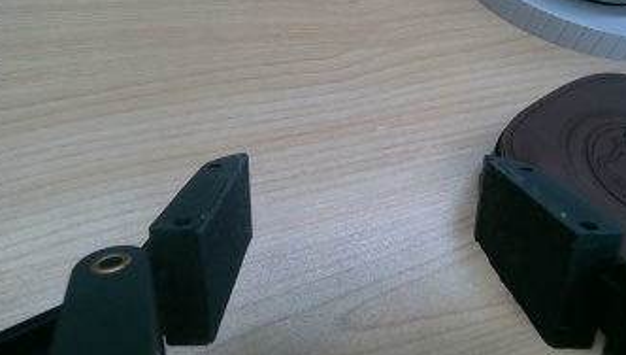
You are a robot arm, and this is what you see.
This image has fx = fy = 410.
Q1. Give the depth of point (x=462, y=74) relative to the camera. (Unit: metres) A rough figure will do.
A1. about 0.21 metres

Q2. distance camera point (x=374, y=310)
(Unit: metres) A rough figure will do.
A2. about 0.13 metres

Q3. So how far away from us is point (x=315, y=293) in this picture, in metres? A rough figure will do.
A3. about 0.13 metres

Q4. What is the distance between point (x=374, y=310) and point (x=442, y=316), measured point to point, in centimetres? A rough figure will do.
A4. about 2 centimetres

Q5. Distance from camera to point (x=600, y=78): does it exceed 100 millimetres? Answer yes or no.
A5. yes

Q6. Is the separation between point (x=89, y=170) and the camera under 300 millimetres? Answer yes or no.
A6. yes

